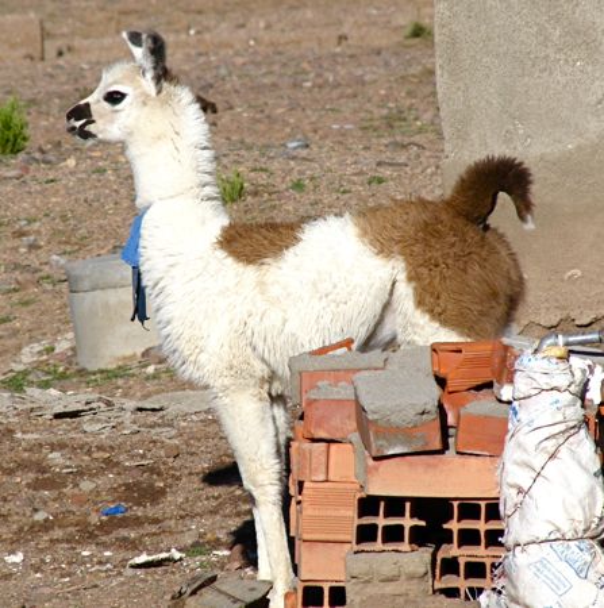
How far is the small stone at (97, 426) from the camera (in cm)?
1693.7
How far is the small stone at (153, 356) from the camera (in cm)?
1965.6
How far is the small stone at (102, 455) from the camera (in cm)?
1606.2
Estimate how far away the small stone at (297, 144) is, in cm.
2809.4
